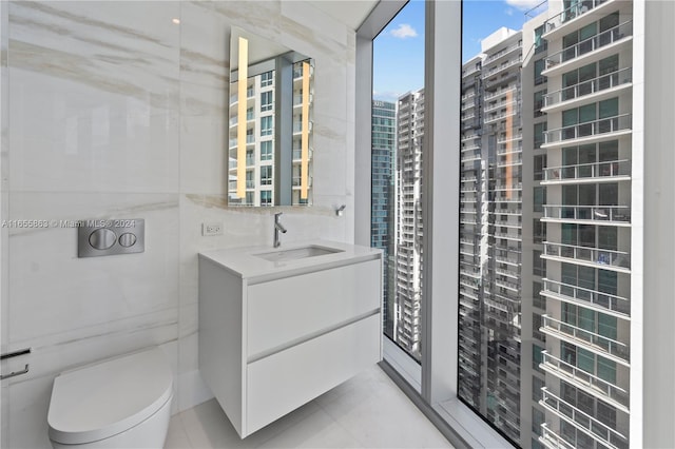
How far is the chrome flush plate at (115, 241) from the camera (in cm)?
137.1
